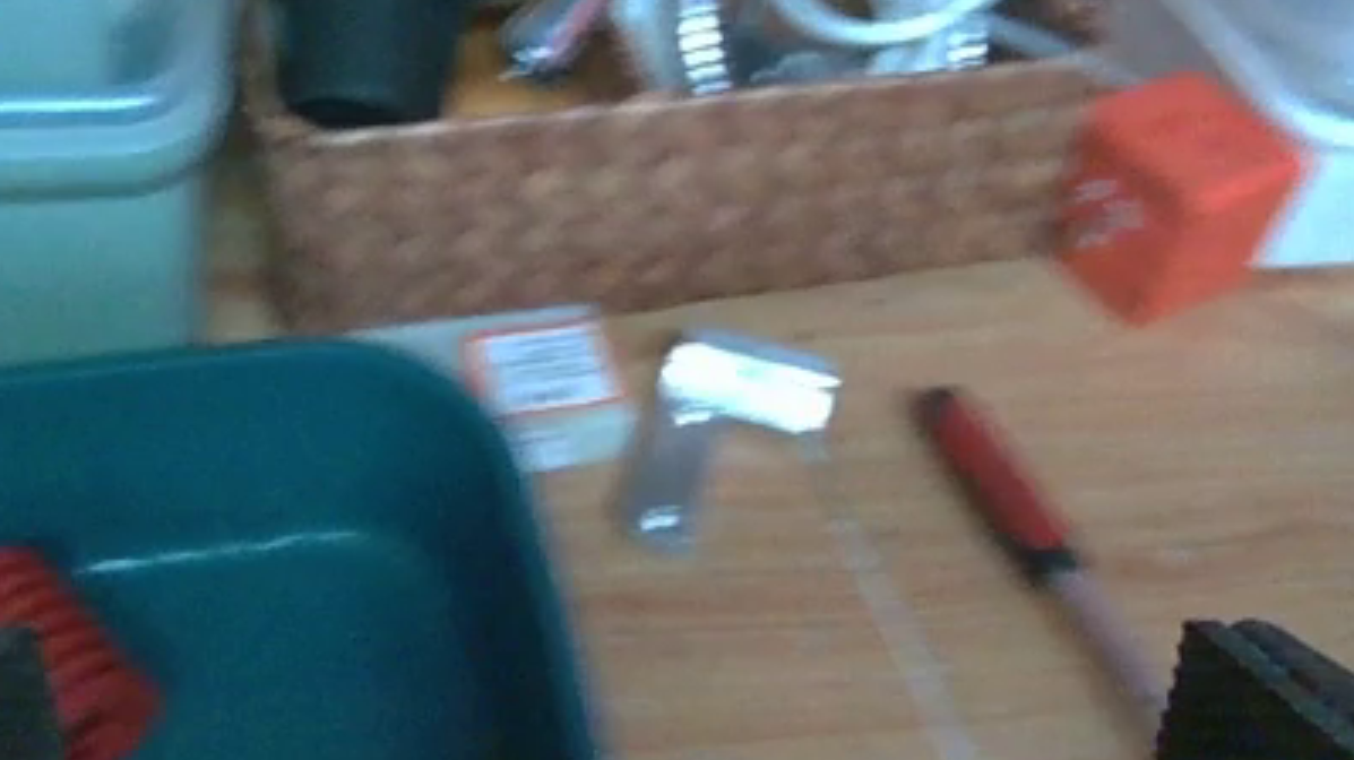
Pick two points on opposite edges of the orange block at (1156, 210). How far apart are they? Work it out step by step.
True span ≈ 8.3 cm
Opposite edges: (1106, 299), (1226, 90)
Span in pixels = √((1226 − 1106)² + (299 − 90)²) = 241 px
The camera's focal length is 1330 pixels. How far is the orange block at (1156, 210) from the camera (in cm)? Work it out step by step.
Distance from the camera = focal length × true span / span in pixels = 1330 × 8.3 / 241 = 45.8 cm
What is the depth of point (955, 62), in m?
0.405
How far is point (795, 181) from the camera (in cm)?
40.0
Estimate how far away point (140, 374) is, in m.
0.310
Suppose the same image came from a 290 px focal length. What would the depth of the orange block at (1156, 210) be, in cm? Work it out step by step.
Distance from the camera = focal length × true span / span in pixels = 290 × 8.3 / 241 = 10.0 cm
